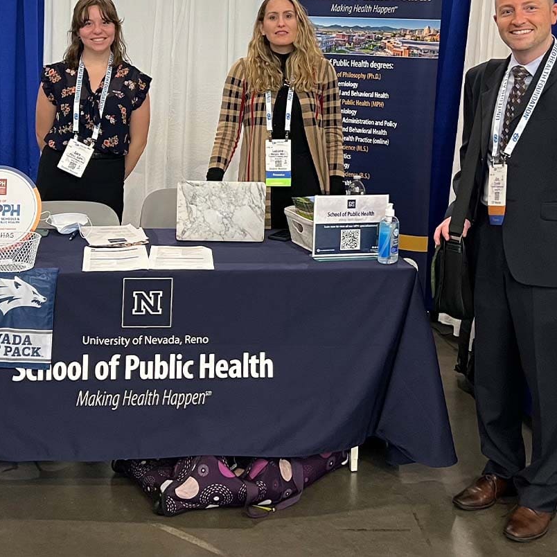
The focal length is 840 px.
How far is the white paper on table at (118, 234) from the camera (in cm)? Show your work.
Endpoints: (81, 237), (145, 234)
True size ≈ 22.5 cm
Apparent size = √((145 - 81)² + (237 - 234)²) = 64 px
Depth = focal length · true size / apparent size = 840 · 22.5 / 64 = 295.3 cm
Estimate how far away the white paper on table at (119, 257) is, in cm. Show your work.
Endpoints: (83, 259), (148, 257)
True size ≈ 21.0 cm
Apparent size = √((148 - 83)² + (259 - 257)²) = 65 px
Depth = focal length · true size / apparent size = 840 · 21.0 / 65 = 271.4 cm
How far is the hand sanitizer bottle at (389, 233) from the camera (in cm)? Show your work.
Endpoints: (389, 202), (387, 264)
True size ≈ 19.8 cm
Apparent size = √((389 - 387)² + (264 - 202)²) = 62 px
Depth = focal length · true size / apparent size = 840 · 19.8 / 62 = 268.3 cm
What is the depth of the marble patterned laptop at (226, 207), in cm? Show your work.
Endpoints: (176, 211), (265, 211)
True size ≈ 31.3 cm
Apparent size = 265 - 176 = 89 px
Depth = focal length · true size / apparent size = 840 · 31.3 / 89 = 295.4 cm
